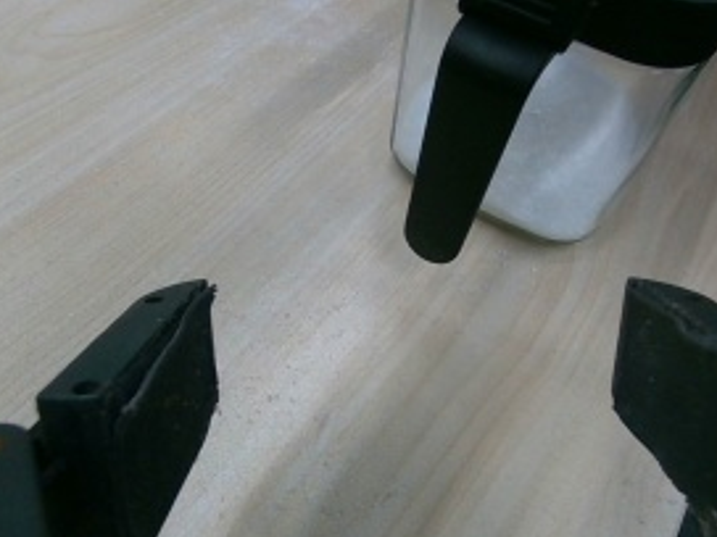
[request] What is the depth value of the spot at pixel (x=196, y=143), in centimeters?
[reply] The depth is 19.1 cm.
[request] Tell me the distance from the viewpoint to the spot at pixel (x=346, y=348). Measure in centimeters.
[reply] 15.3 cm.
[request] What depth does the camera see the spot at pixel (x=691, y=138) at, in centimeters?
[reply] 21.1 cm from the camera.
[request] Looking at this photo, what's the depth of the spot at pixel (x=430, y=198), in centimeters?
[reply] That's 13.4 cm.
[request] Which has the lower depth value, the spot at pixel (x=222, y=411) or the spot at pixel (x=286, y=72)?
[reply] The spot at pixel (x=222, y=411) is the nearer one.
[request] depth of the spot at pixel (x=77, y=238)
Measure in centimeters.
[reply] Its depth is about 16.7 cm.
